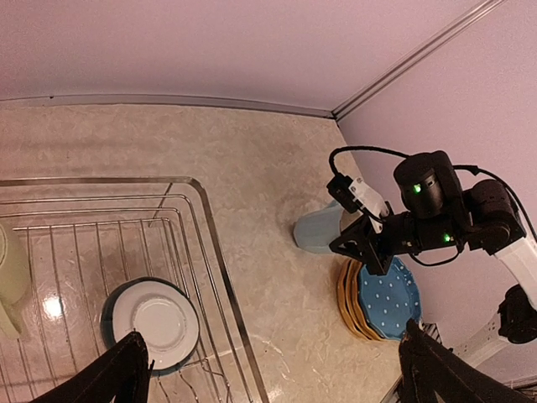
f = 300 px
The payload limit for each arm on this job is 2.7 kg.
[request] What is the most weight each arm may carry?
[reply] 2.7 kg
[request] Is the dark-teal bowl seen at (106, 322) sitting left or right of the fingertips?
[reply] Left.
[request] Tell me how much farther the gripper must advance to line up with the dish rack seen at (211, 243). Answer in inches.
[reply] Around 12.0in.
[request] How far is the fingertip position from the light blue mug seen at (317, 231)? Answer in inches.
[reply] Around 15.9in.
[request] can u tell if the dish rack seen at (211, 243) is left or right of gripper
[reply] Left.
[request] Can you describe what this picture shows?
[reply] A black robot arm reaches toward a light blue cup on a beige counter, near a stack of dishes and a metal wire rack with dishes in it.
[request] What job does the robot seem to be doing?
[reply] Moving dishes to or from a rack
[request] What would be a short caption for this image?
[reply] Robot arm handling dishes beside a wire rack
